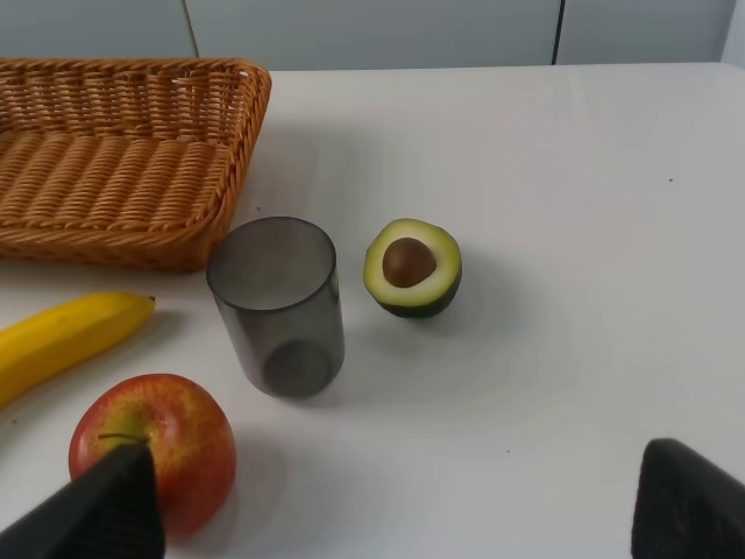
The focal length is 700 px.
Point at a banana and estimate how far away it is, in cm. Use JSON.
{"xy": [64, 337], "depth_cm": 43.4}
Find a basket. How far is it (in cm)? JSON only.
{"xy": [174, 247], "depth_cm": 47.1}
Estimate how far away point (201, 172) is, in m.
0.569
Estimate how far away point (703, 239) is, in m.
0.498
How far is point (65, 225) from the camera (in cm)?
47.9
